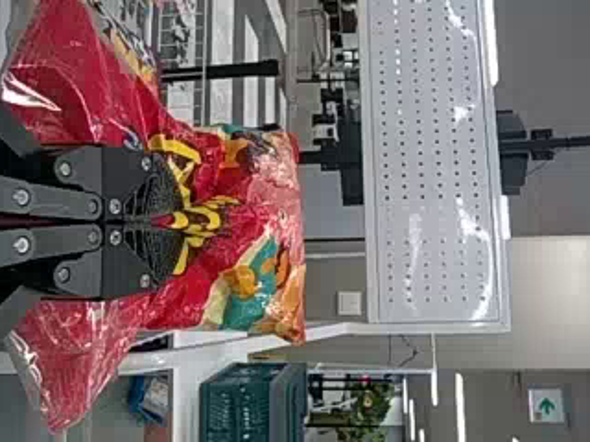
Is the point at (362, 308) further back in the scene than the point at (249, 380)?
Yep
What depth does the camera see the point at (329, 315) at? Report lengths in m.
2.17
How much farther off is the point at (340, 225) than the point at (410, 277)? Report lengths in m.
1.69
